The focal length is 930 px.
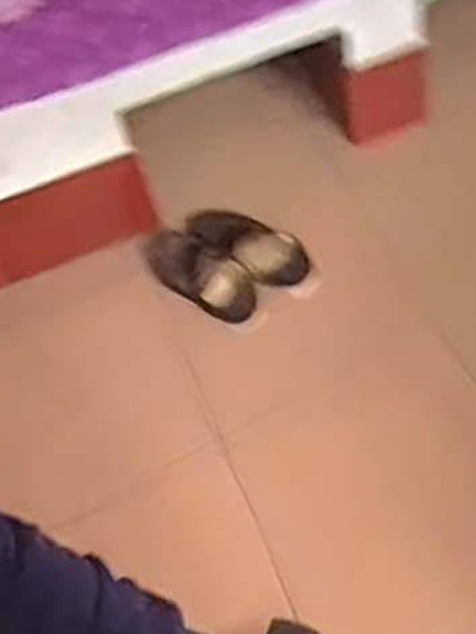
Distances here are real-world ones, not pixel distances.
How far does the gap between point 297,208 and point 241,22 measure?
1.549 ft

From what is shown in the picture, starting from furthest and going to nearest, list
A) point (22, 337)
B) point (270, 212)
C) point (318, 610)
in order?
1. point (270, 212)
2. point (22, 337)
3. point (318, 610)

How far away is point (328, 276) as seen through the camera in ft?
5.069

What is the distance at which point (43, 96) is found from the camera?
1.423 metres

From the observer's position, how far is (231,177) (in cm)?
171.0

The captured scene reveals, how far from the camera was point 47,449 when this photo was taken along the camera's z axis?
5.008ft

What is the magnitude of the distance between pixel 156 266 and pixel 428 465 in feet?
1.946

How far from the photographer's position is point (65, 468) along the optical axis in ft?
4.940

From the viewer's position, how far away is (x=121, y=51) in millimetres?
1405

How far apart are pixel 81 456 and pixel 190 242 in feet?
1.310

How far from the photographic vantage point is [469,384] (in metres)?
1.345

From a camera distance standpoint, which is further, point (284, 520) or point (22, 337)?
point (22, 337)

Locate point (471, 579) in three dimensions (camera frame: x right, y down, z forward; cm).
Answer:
(30.9, 34.6, 123.4)

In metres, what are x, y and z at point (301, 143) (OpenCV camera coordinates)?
(0.118, -0.322, 1.705)

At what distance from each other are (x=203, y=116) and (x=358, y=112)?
30.4 centimetres

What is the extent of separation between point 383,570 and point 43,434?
23.17 inches

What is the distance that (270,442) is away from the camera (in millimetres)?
1448

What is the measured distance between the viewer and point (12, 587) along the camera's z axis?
13.15 inches

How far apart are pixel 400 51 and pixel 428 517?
805mm

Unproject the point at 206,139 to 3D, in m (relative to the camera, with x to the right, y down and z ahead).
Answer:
(-0.054, -0.309, 1.613)

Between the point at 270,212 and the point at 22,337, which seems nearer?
the point at 22,337

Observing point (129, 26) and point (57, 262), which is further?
point (57, 262)

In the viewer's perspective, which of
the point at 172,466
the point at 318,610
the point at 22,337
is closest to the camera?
the point at 318,610
